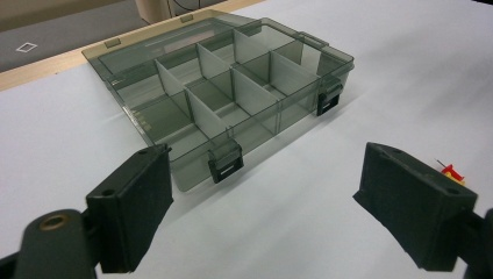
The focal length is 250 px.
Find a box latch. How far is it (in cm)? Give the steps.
Position in the image: (224, 155)
Endpoints: (209, 168), (241, 151)
Span in the image = √((241 - 209)² + (168 - 151)²) = 36 px
Real span ≈ 2.6 cm
Depth = focal length · real span / span in the image = 250 · 2.6 / 36 = 18.1 cm
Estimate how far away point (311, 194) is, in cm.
19.0
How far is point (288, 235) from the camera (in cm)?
17.0
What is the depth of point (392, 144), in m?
0.221
